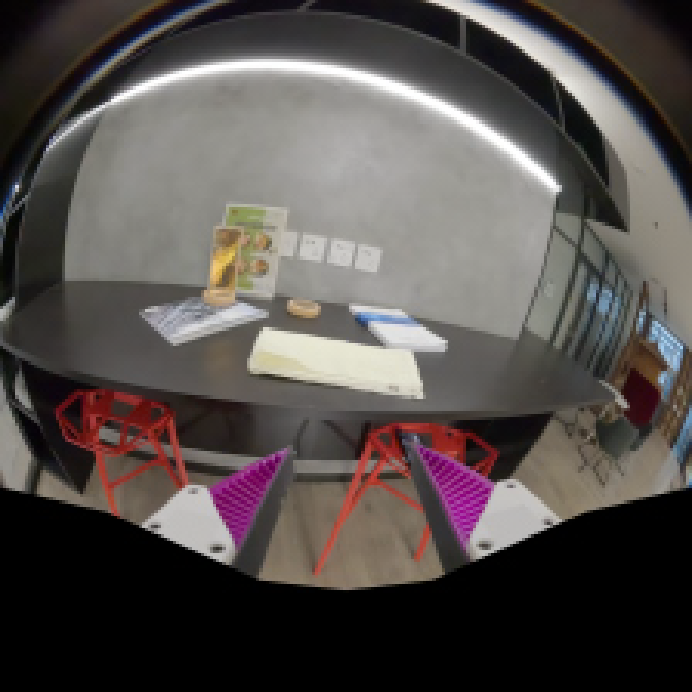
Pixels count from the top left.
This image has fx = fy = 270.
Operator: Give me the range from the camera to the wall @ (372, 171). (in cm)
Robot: 81.0 centimeters.
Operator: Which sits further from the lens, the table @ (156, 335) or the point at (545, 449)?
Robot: The point at (545, 449).
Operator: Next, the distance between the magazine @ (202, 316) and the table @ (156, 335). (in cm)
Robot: 14.5 centimeters.
